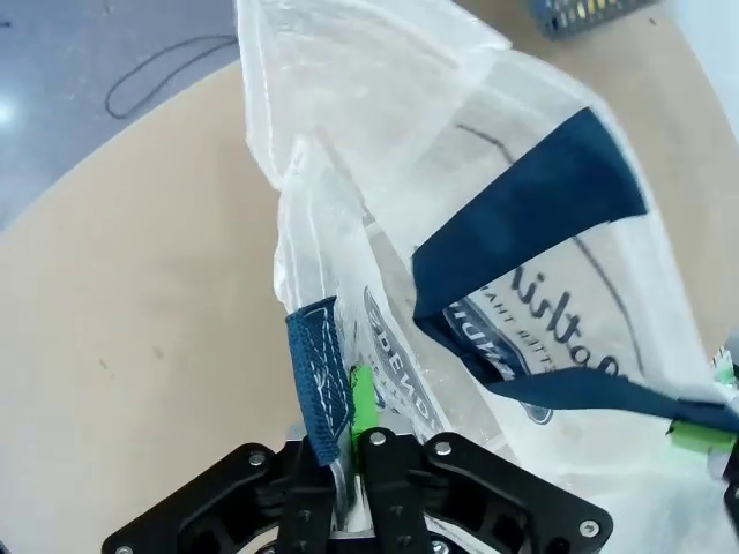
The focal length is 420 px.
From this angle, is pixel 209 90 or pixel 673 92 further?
pixel 673 92

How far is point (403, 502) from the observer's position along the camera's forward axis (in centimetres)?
8.0

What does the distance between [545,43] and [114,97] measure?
1.29 metres

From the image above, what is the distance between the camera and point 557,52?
389mm

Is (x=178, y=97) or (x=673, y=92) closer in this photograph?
(x=178, y=97)

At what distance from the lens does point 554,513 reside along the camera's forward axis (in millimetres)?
75

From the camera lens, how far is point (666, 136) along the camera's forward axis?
420 millimetres

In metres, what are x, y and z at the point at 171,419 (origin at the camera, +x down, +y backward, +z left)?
(0.121, -0.330, 0.175)

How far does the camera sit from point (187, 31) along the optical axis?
113.2 cm

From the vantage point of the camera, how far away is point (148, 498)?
1.065ft

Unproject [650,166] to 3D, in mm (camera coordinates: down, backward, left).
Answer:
(-141, -413, -340)

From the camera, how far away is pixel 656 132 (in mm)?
417

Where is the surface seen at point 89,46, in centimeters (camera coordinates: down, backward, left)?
(-83.4, -106.9, 98.6)

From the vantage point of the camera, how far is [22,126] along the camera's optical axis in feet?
3.39

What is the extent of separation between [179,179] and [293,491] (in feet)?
1.04

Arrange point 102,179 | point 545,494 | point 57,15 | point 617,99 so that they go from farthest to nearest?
point 57,15 > point 617,99 > point 102,179 > point 545,494

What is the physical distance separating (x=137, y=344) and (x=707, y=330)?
672 mm

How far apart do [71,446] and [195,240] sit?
0.794 ft

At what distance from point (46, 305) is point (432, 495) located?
38.2 centimetres

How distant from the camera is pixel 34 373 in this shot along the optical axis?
0.31 m

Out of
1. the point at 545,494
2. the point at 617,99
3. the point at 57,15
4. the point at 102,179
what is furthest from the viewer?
the point at 57,15

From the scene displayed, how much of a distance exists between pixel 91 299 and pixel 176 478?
0.18 meters

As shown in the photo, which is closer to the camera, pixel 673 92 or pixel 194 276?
pixel 194 276
